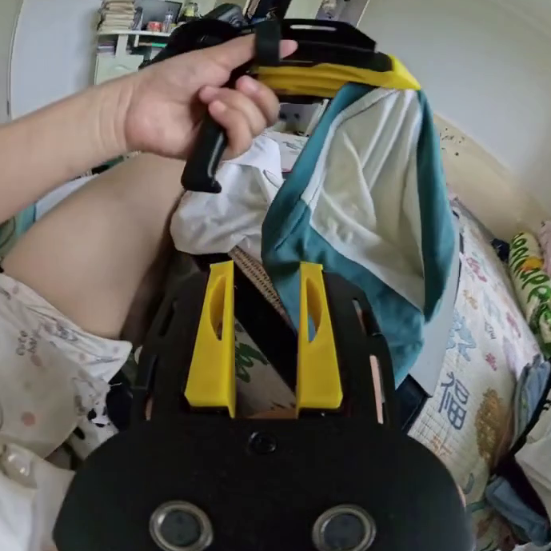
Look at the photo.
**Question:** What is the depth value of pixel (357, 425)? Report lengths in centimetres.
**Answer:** 4.9

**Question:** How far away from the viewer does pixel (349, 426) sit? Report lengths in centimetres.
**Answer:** 4.9

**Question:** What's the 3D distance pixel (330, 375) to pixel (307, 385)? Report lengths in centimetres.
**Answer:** 0.8

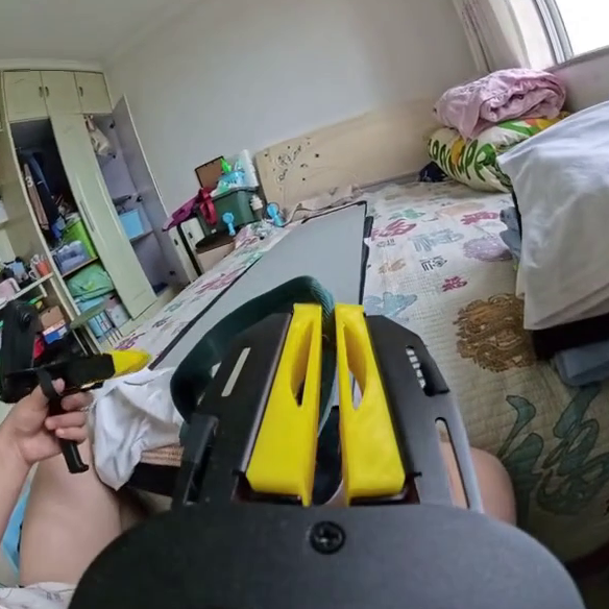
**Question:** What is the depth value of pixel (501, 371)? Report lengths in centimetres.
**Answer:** 42.7

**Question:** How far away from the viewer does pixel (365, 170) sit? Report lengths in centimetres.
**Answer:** 327.6

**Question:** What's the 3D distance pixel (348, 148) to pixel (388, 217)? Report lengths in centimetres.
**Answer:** 199.2

